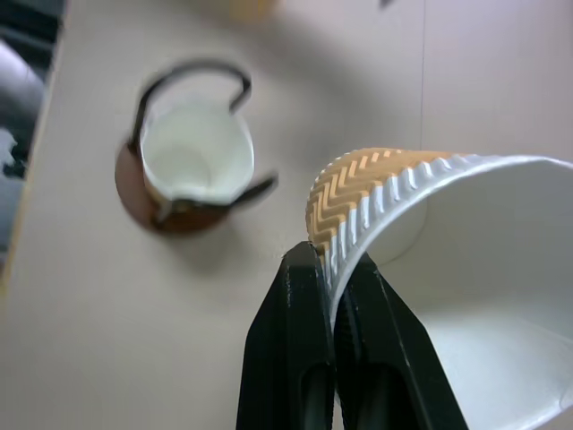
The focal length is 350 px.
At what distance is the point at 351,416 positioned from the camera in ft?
0.211

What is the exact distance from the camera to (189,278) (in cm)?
31.4

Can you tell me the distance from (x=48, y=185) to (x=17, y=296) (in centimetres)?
8.6

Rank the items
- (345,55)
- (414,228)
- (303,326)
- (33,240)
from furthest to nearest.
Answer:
(345,55) → (33,240) → (414,228) → (303,326)

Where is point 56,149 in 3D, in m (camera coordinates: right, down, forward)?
(-0.181, -0.053, 0.279)

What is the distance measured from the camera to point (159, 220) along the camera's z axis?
0.307 metres

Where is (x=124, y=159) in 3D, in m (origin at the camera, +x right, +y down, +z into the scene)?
(-0.135, -0.048, 0.300)

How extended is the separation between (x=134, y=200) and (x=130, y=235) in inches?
1.18

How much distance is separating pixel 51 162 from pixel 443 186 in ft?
0.993

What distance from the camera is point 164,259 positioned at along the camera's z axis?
30.7cm

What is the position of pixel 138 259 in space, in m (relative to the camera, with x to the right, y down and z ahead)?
(-0.122, 0.038, 0.298)

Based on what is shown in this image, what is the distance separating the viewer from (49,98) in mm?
281

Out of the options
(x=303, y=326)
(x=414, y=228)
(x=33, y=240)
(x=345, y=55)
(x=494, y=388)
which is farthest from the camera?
(x=345, y=55)

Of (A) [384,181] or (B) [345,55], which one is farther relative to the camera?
(B) [345,55]

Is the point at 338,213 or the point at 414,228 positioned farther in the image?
the point at 414,228

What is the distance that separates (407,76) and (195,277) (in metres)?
0.387

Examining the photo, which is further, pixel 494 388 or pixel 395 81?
pixel 395 81

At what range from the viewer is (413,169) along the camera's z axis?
0.238 ft

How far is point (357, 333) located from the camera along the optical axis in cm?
6.1

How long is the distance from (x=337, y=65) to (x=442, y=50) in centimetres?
21.0

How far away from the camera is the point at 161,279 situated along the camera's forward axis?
30.4 centimetres

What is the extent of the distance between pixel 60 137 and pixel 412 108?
41.4 cm

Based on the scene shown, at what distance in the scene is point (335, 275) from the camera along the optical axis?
0.069 meters
